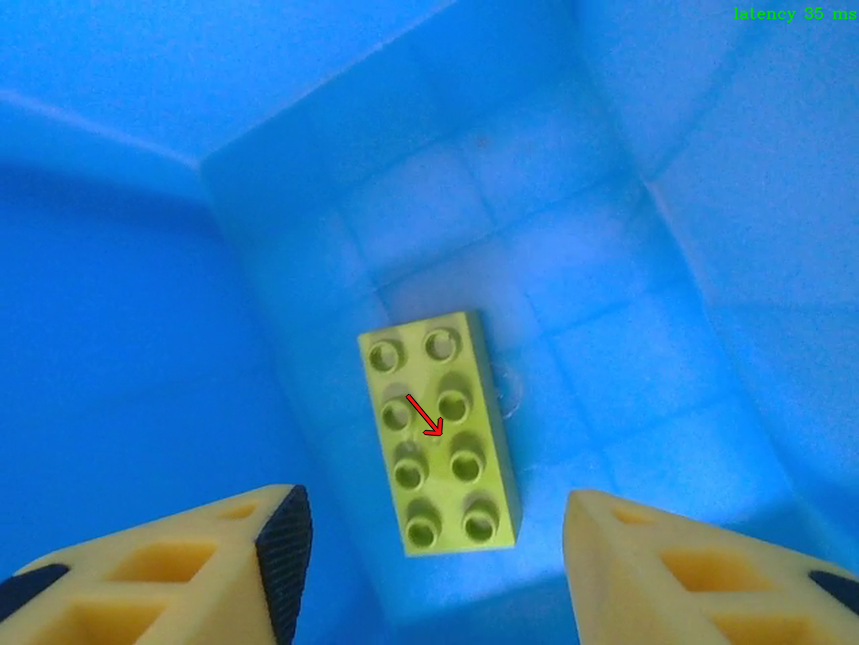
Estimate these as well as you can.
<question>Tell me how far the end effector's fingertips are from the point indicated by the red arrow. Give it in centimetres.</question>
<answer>approximately 5.2 cm</answer>
